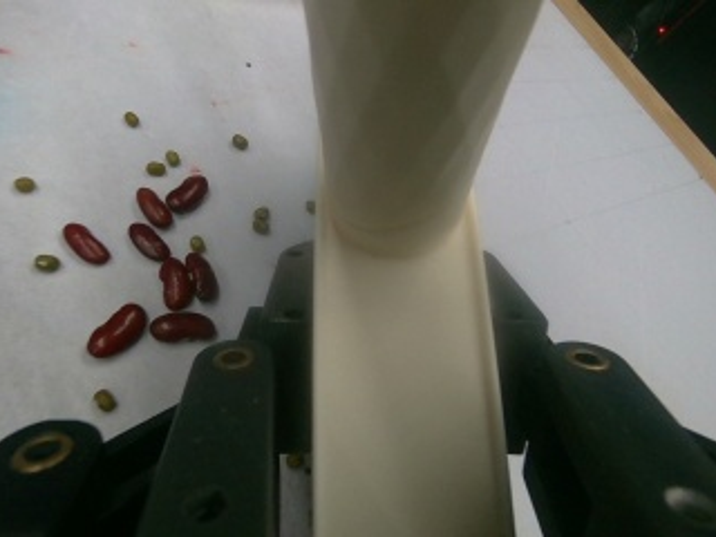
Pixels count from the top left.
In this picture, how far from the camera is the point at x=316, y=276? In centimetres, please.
8.6 cm.
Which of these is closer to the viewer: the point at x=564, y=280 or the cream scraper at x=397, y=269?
The cream scraper at x=397, y=269.
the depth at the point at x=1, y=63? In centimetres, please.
15.1 cm.
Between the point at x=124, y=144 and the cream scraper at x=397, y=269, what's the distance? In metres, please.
0.114 m.
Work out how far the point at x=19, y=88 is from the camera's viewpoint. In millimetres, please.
149 mm.
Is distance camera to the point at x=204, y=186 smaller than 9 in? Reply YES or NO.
YES.
